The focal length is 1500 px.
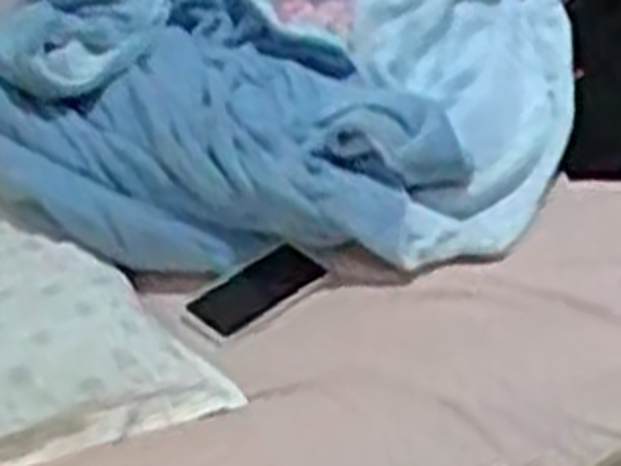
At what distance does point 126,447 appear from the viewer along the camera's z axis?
4.660 ft

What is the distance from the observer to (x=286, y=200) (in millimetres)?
1655

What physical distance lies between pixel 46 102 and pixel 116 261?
234 millimetres

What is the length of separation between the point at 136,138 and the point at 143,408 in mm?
361

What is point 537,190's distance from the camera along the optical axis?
1.74m

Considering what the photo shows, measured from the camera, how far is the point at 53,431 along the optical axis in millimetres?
1415

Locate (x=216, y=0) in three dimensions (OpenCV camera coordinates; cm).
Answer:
(-12.1, -29.8, 195.3)

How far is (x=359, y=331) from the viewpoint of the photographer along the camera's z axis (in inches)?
61.61

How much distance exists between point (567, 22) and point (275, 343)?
652 mm

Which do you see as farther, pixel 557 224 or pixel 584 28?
pixel 584 28

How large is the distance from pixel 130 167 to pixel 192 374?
11.17 inches

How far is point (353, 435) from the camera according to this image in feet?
4.71

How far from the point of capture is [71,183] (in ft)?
5.38

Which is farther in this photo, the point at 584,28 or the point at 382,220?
the point at 584,28

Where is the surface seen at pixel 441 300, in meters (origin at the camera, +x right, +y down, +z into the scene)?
(0.140, 0.072, 1.601)

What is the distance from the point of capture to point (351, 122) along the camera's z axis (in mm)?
1738

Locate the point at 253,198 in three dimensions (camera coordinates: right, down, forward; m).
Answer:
(-0.062, -0.037, 1.649)

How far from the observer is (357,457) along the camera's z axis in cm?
140.6

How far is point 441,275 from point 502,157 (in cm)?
19.8

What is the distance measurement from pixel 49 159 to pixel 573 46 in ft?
2.25

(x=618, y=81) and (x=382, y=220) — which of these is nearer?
(x=382, y=220)
